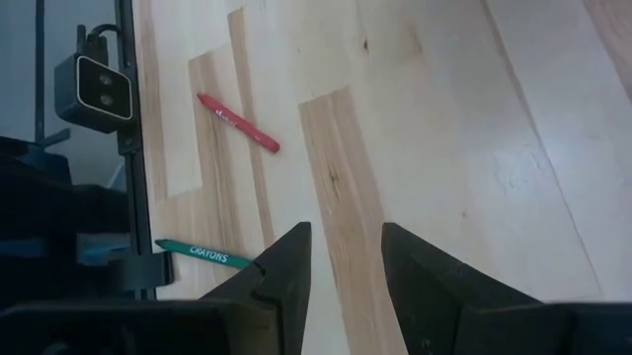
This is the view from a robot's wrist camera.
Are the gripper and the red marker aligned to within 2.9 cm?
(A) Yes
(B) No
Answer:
(B)
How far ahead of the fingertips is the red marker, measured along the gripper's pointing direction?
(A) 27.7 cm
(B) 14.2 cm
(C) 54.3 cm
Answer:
(B)
